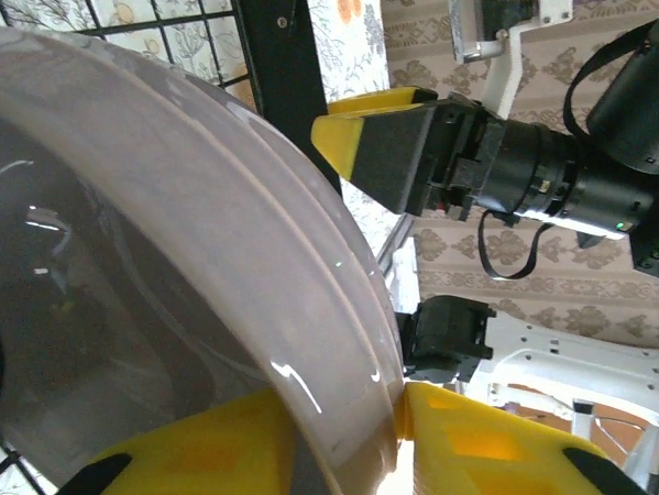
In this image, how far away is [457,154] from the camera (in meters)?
0.22

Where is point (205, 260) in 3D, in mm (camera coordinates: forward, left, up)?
(57, 16, -2)

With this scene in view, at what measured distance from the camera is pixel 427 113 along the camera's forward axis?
210 millimetres

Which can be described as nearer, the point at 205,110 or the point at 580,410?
the point at 205,110

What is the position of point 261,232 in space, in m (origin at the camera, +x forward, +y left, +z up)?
(0.065, 0.010, 0.002)

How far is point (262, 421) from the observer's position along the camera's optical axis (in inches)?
2.94

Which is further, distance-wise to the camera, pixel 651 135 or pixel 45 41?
pixel 651 135

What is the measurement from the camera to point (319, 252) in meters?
0.07

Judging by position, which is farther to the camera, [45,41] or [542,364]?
[542,364]

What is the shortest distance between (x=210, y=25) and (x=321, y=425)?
27.5 centimetres

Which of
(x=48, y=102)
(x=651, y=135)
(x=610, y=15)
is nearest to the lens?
(x=48, y=102)

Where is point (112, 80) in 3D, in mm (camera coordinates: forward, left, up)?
(65, 33, 25)

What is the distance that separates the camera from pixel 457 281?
0.79m

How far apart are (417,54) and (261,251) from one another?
2.136ft

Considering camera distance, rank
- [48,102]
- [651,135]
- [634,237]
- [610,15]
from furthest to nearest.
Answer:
[610,15]
[634,237]
[651,135]
[48,102]

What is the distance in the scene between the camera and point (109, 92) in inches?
2.49

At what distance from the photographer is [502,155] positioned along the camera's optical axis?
0.754ft

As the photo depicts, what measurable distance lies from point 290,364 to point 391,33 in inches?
26.27

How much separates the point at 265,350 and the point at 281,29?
0.24 m

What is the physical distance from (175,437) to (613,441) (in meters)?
0.97

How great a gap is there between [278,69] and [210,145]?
0.734 ft

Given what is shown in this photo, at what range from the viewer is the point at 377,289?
0.09m

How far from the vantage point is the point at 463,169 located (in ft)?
0.73
